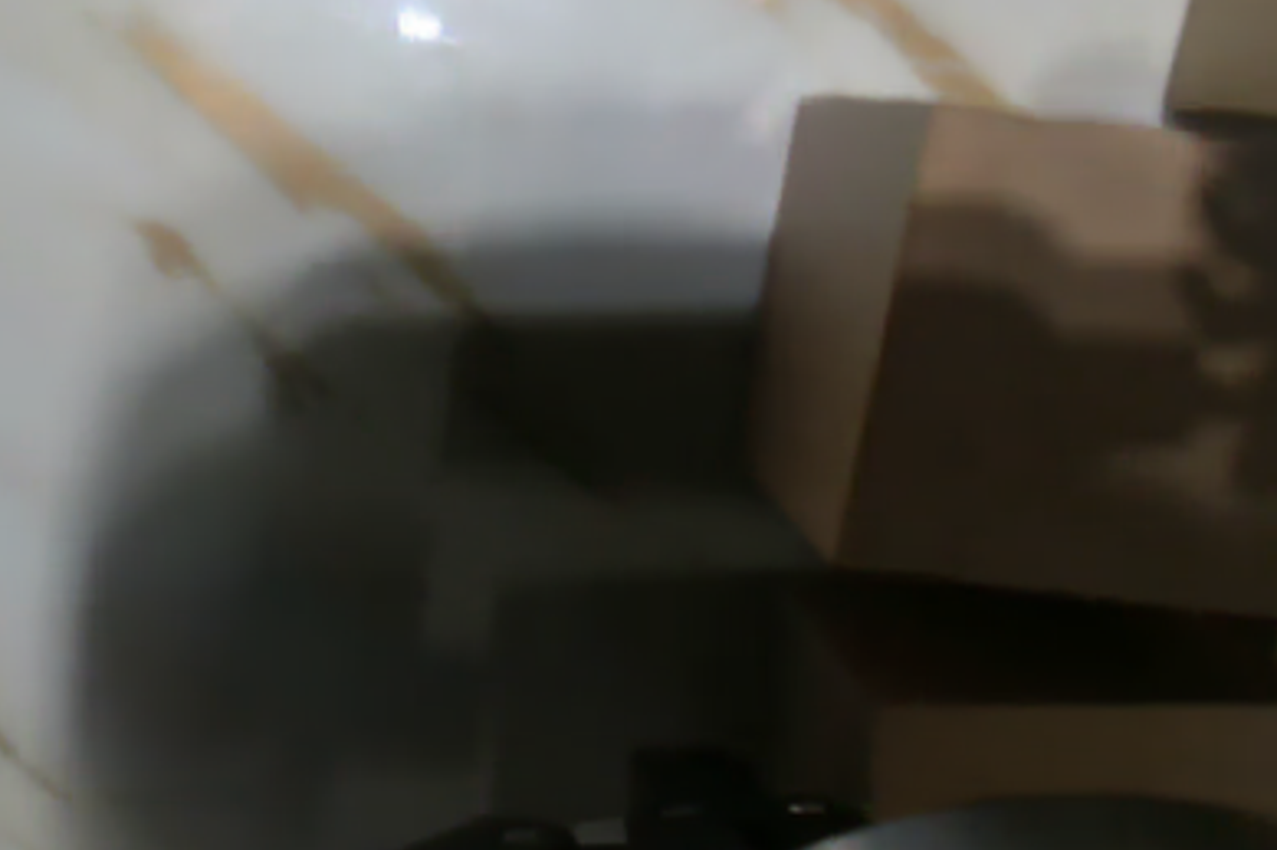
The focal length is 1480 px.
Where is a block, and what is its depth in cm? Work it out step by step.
Position in the image: (1075, 297)
Opposite edges: (1042, 588), (1099, 126)
Size in the image = sqrt((1099 - 1042)**2 + (588 - 126)**2) = 466 px
True size ~ 5.6 cm
Depth = focal length * true size / size in the image = 1480 * 5.6 / 466 = 17.8 cm
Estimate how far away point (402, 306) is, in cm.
23.5
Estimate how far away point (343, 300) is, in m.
0.235
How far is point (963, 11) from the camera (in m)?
0.226
